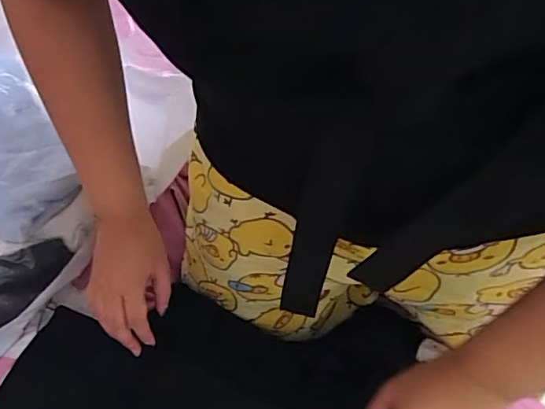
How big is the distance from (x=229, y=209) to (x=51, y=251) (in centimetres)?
19.8

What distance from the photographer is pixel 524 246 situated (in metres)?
0.462

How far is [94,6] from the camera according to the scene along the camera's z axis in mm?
420

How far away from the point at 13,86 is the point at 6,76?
0.040 ft

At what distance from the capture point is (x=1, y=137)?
1.777ft

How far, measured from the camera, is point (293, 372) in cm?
55.1

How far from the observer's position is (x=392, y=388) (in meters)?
0.421

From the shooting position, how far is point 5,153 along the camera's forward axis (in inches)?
20.64

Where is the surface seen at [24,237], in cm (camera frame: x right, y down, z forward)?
(-25.8, 3.3, 50.8)

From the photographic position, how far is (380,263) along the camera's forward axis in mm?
384

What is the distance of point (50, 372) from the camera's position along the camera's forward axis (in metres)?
0.501

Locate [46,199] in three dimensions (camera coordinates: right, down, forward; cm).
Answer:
(-23.9, -0.7, 52.7)

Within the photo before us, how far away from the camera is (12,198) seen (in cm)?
50.6

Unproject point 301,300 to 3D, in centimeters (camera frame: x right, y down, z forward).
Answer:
(2.2, 8.5, 45.8)
